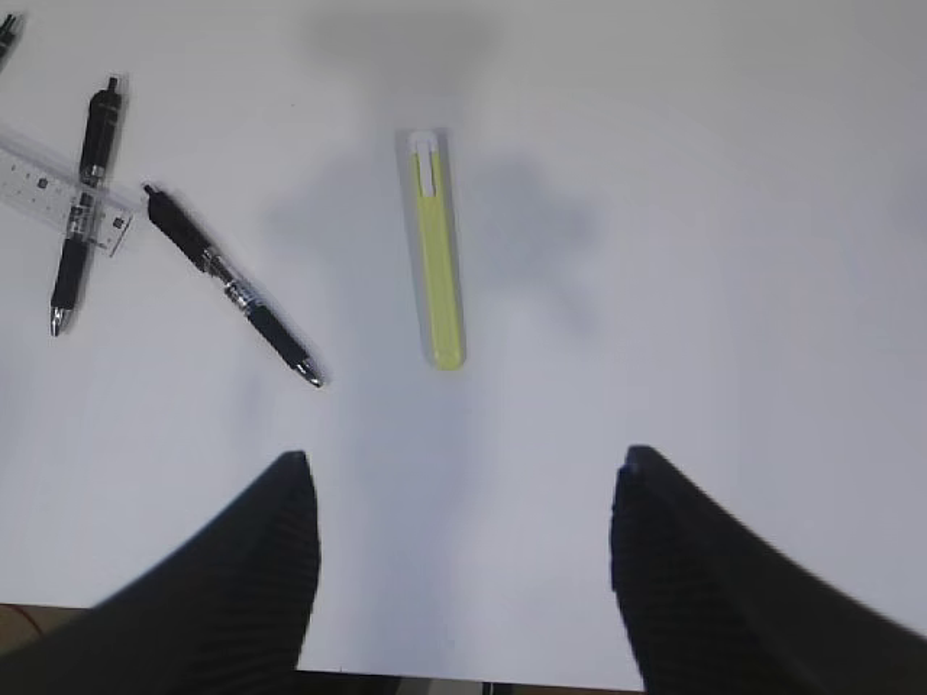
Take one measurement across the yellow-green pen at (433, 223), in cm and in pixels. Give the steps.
Real span ≈ 12.8 cm
Opposite edges: (423, 130), (450, 369)
Span in pixels = √((450 - 423)² + (369 - 130)²) = 241 px
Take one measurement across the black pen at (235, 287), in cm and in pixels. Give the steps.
Real span ≈ 13.7 cm
Opposite edges: (150, 197), (321, 378)
Span in pixels = √((321 - 150)² + (378 - 197)²) = 249 px
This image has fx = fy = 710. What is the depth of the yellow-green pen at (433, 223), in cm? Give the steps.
Distance = focal length × real span / span in pixels = 710 × 12.8 / 241 = 37.7 cm
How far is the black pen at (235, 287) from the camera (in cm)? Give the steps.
Distance = focal length × real span / span in pixels = 710 × 13.7 / 249 = 39.1 cm
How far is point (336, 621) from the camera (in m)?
0.376
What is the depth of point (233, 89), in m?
0.401
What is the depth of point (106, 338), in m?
0.398
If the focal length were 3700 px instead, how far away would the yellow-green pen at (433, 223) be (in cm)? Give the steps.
Distance = focal length × real span / span in pixels = 3700 × 12.8 / 241 = 196.5 cm
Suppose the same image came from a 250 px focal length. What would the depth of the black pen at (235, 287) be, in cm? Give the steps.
Distance = focal length × real span / span in pixels = 250 × 13.7 / 249 = 13.8 cm
